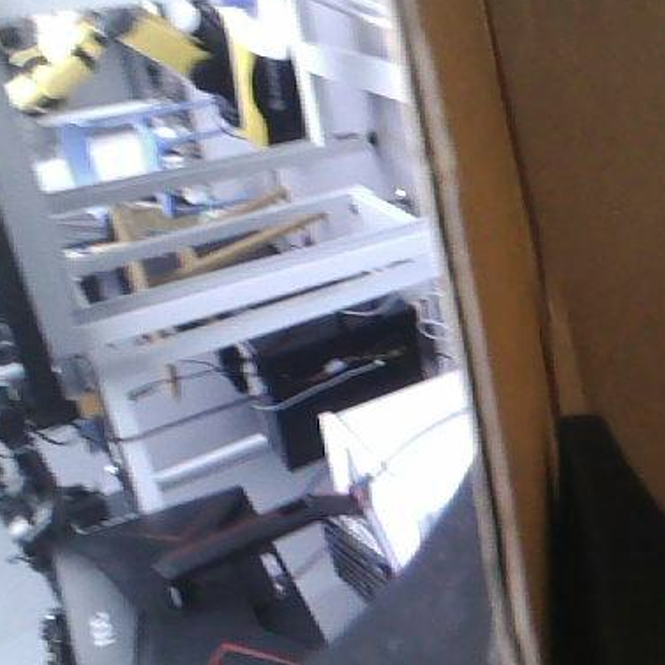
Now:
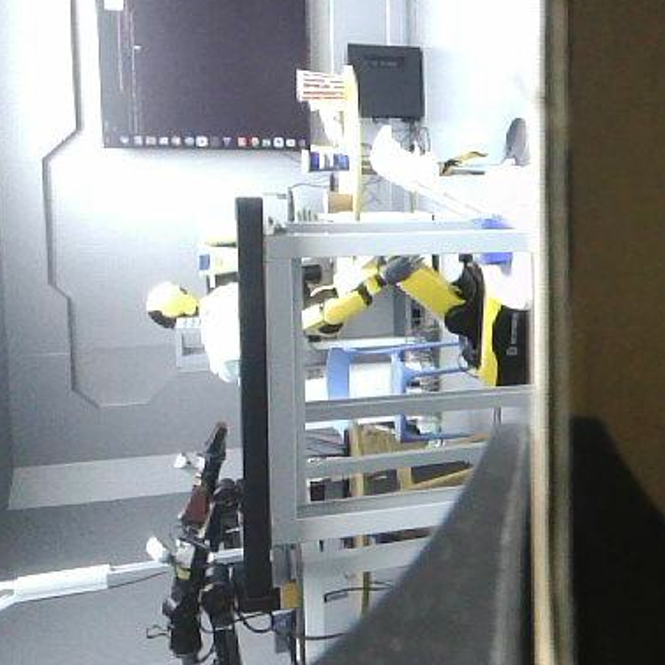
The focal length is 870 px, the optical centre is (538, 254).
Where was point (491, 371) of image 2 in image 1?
[258, 130]
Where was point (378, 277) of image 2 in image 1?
[96, 35]
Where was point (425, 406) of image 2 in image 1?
[192, 179]
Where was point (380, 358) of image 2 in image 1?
[122, 129]
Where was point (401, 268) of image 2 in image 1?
[121, 21]
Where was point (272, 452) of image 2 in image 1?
[22, 264]
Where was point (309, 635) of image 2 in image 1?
[124, 437]
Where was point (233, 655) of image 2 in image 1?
[42, 470]
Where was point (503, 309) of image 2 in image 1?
[257, 59]
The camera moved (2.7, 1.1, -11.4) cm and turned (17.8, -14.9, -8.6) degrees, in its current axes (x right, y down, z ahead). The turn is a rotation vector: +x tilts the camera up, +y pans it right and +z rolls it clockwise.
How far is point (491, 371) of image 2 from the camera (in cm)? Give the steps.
Match in image 1: (258, 130)
Lens distortion: small
Without the rotation = (258, 130) rotated by (-17.8, 14.9, 8.6) degrees = (495, 380)
Shift in y = 380 − 371 = 9 px, too small to triangulate
Depth ≈ 310.8 cm
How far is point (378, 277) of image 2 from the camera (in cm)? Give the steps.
Match in image 1: (96, 35)
Lens distortion: small
Without the rotation = (96, 35) rotated by (-17.8, 14.9, 8.6) degrees = (376, 277)
Shift in x = 376 − 378 = -2 px, too small to triangulate
Depth ≈ 335.3 cm
